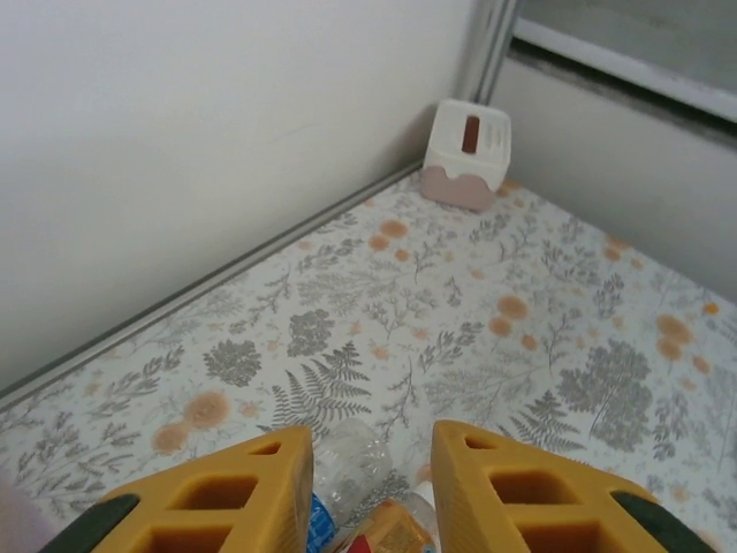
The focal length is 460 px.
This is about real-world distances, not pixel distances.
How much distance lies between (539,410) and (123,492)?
1.631 ft

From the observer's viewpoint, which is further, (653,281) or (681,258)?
(681,258)

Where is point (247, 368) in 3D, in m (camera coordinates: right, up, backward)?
(-0.125, -0.098, -0.488)

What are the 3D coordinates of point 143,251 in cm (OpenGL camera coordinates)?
(-25.0, 2.8, -51.3)

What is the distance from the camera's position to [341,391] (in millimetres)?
482

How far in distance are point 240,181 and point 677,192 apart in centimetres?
68.8

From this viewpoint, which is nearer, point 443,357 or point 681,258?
point 443,357

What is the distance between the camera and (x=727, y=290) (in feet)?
2.45

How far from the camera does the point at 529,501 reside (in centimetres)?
7.3

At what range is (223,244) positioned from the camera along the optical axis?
0.61m

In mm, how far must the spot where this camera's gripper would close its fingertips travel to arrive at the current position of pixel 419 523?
309

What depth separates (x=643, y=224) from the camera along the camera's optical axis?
79.0cm

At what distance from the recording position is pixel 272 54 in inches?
19.44

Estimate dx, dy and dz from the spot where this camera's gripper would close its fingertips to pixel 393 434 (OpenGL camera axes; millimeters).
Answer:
(28, -124, -362)

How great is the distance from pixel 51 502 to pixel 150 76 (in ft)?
1.25

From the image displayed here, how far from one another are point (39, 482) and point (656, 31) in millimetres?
916

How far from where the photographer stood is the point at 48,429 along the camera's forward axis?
42.1cm

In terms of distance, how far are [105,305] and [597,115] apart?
2.611ft

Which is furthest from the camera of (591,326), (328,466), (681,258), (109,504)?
(681,258)

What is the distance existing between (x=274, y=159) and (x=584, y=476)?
1.880 feet

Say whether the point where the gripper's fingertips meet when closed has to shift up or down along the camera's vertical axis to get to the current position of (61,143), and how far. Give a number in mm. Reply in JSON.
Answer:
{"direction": "up", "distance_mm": 150}

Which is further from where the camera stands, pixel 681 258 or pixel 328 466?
pixel 681 258

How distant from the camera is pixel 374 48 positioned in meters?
0.61

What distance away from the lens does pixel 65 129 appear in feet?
1.25

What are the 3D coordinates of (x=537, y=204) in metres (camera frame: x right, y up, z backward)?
(0.289, 0.120, -0.753)

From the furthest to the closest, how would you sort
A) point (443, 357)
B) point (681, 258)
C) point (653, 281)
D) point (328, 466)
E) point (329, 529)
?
point (681, 258) → point (653, 281) → point (443, 357) → point (328, 466) → point (329, 529)

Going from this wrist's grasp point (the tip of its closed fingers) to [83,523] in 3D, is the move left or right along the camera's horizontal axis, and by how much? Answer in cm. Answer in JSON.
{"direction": "left", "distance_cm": 3.8}
